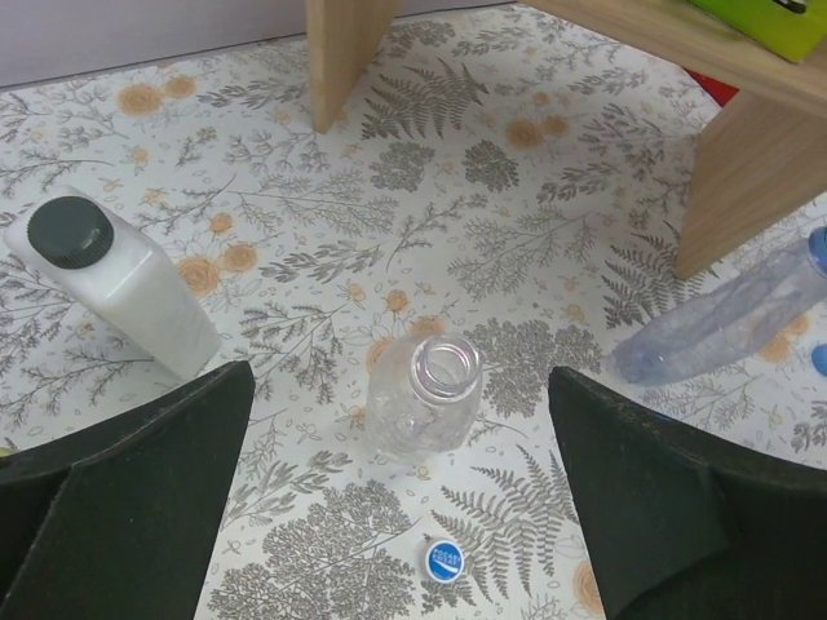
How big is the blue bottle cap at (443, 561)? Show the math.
Actual size ~ 2.7 cm
Endpoints: (425, 561), (463, 561)
Size in the image = 463 - 425 = 38 px
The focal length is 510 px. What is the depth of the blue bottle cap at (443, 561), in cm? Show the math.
Depth = focal length * actual size / size in the image = 510 * 2.7 / 38 = 36.2 cm
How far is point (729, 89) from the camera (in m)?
0.578
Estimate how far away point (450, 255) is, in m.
0.472
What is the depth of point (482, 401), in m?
0.426
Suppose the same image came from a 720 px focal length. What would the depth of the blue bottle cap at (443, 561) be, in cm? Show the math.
Depth = focal length * actual size / size in the image = 720 * 2.7 / 38 = 51.2 cm
